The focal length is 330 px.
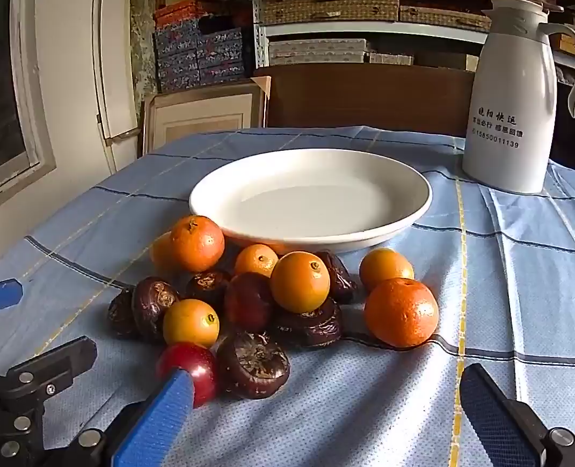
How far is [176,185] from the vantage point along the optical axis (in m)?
0.486

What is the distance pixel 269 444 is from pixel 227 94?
1364 millimetres

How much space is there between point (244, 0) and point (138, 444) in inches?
79.62

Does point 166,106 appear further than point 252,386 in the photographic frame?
Yes

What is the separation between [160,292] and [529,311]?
0.277m

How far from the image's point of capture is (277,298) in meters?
0.198

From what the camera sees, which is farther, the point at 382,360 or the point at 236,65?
the point at 236,65

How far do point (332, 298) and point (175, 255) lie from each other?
0.393 ft

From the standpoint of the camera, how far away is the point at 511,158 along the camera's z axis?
14.84 inches

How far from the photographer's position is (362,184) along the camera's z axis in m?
0.409

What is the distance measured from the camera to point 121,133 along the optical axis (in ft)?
4.638

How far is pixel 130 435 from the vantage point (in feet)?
0.221

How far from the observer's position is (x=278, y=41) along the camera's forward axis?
1229 mm

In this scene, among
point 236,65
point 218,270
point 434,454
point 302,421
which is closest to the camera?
point 434,454

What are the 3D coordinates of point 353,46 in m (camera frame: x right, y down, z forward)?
(0.234, -0.748, 1.145)

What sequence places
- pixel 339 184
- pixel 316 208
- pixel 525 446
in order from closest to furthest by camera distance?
pixel 525 446
pixel 316 208
pixel 339 184

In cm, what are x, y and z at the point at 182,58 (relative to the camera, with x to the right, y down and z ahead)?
(-53.5, -87.4, 141.9)

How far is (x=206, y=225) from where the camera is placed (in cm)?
24.7

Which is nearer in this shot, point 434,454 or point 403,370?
point 434,454

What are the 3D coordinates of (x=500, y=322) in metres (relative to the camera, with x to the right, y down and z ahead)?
(0.153, 0.061, 0.197)

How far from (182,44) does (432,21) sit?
1.131 metres

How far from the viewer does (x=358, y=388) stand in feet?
0.564

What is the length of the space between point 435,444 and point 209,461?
119mm
